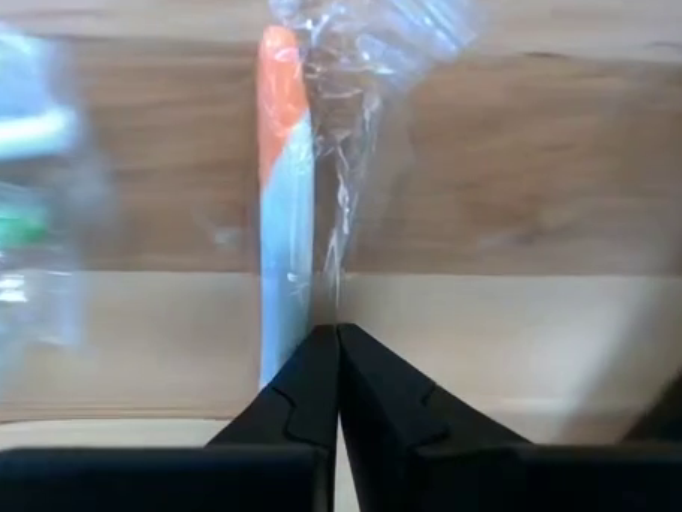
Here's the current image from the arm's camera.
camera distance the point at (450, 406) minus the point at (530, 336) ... -4.9 centimetres
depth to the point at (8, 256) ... 8.1 centimetres
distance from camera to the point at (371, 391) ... 7.4 centimetres
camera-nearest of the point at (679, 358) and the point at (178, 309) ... The point at (178, 309)
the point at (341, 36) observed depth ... 6.9 centimetres
